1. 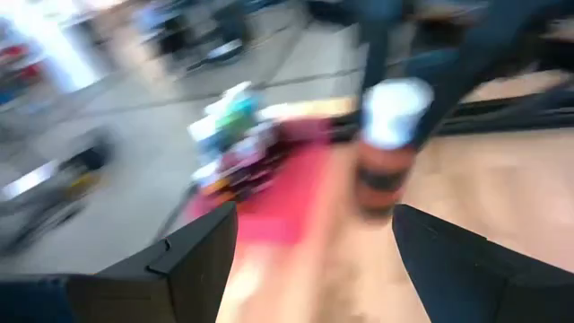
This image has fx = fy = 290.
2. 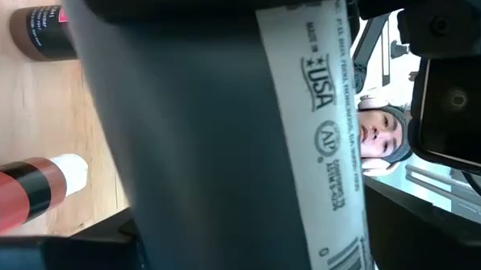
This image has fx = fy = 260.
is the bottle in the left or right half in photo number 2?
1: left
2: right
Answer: 1: left
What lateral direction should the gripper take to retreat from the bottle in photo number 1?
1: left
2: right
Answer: 1: left
